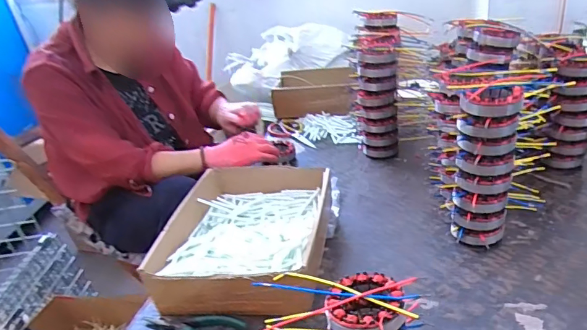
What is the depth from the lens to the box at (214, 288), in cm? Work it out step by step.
Edges: (141, 264), (321, 264)
Physical size across the line of sight: about 31.3 cm
Size in the image = 321 - 141 = 180 px
Focal length: about 440 px
Distance = focal length * physical size / size in the image = 440 * 31.3 / 180 = 76.5 cm
